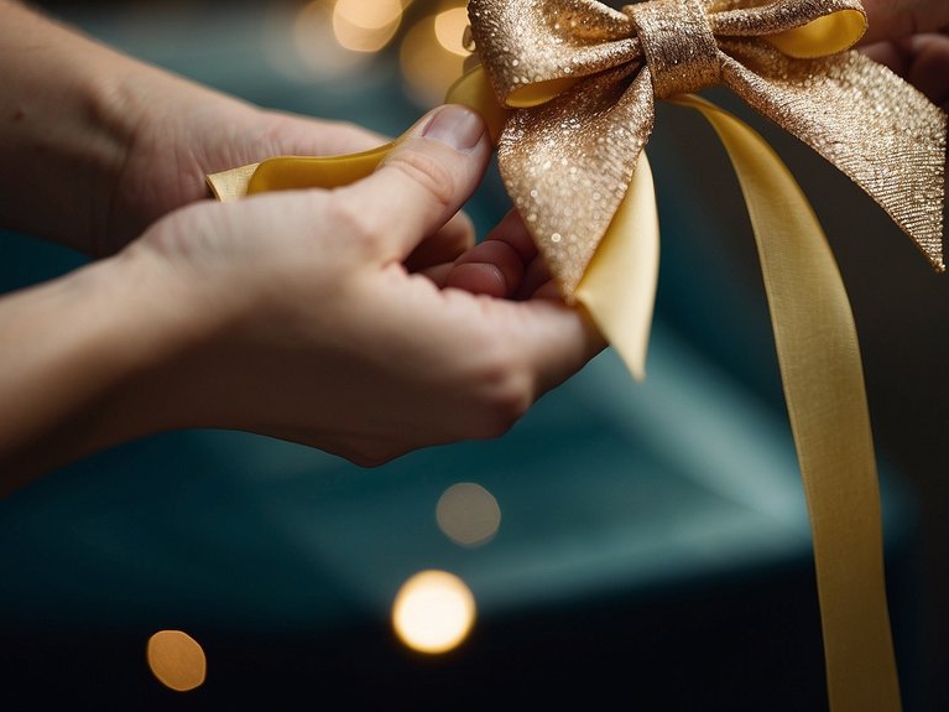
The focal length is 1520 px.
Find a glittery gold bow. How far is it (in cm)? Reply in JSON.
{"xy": [693, 48], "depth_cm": 38.7}
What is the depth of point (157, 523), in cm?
48.9
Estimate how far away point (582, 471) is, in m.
0.528
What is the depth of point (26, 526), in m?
0.486
